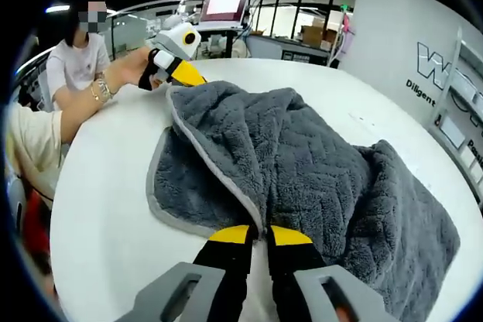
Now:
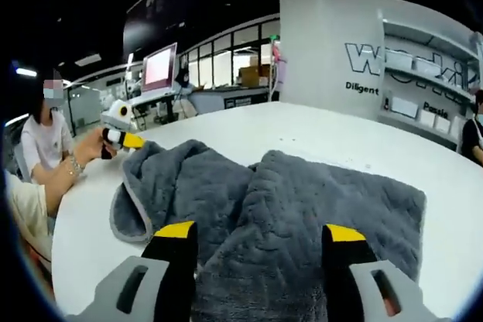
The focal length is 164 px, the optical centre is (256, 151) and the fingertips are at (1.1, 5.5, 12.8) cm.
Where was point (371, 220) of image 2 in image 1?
[427, 249]
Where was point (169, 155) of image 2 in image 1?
[263, 103]
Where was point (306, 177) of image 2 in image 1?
[407, 186]
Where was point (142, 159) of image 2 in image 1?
[213, 97]
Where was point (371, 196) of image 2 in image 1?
[432, 223]
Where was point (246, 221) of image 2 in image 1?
[373, 234]
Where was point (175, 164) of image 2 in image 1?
[276, 119]
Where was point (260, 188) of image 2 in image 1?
[390, 194]
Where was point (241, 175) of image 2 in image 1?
[355, 160]
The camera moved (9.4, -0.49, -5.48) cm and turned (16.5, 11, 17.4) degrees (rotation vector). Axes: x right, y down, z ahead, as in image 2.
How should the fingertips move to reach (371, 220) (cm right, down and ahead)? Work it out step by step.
Same point in image 1: (427, 249)
Lens distortion: too large to triangulate
Depth by eye ≈ 15.6 cm
Right of the camera ≈ 14.5 cm
Down from the camera ≈ 8.8 cm
From the fingertips = (right, down, depth) - fingertips = (14.5, 8.8, 15.6) - (1.1, 5.5, 12.8) = (13.4, 3.3, 2.8) cm
Between the fingers? no
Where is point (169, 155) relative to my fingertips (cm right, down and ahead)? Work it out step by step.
Same point in image 1: (263, 103)
Lens distortion: too large to triangulate
Depth by eye ≈ 21.9 cm
Right of the camera ≈ -12.9 cm
Down from the camera ≈ 0.5 cm
From the fingertips = (right, down, depth) - fingertips = (-12.9, 0.5, 21.9) - (1.1, 5.5, 12.8) = (-14.0, -5.0, 9.1) cm
Between the fingers? no
